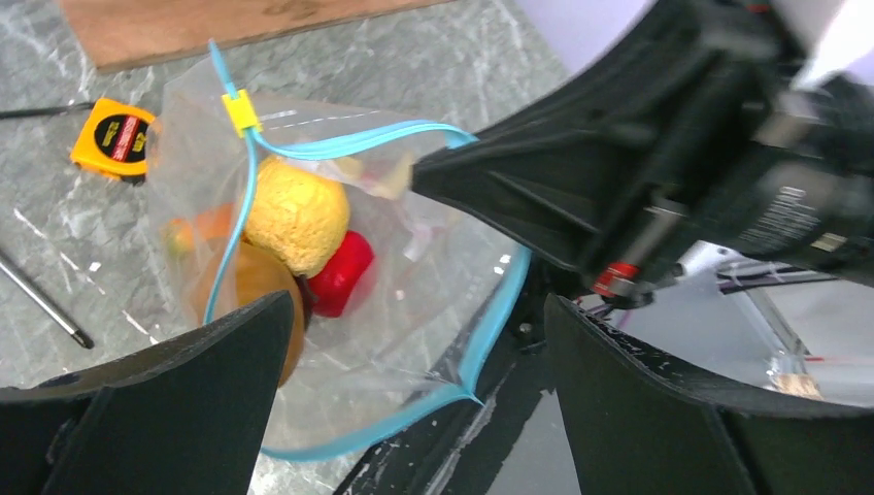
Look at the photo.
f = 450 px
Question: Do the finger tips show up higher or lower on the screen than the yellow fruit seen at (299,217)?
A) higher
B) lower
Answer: B)

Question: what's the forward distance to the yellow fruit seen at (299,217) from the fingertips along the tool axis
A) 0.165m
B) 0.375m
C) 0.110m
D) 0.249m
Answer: C)

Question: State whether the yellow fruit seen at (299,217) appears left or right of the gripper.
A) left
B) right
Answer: A)

